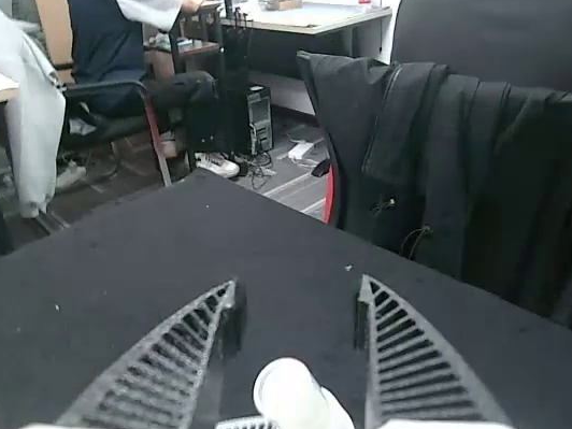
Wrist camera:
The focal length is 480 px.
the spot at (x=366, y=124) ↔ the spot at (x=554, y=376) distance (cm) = 38
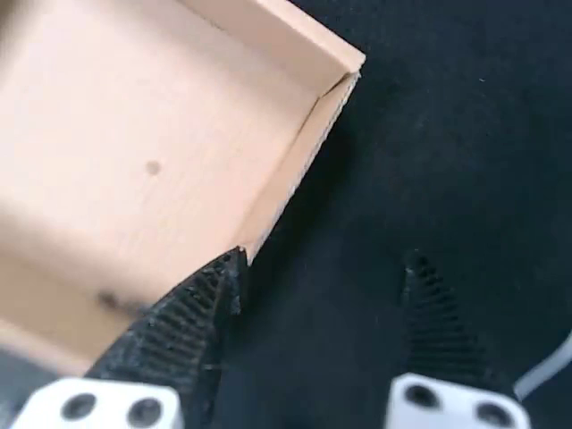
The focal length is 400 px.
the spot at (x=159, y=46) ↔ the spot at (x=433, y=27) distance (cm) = 14
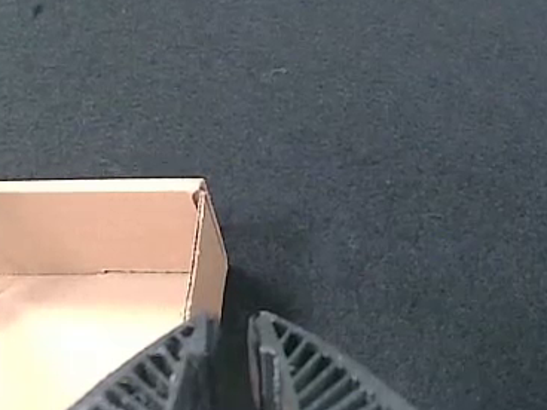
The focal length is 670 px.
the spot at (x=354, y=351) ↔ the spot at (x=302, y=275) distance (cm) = 4
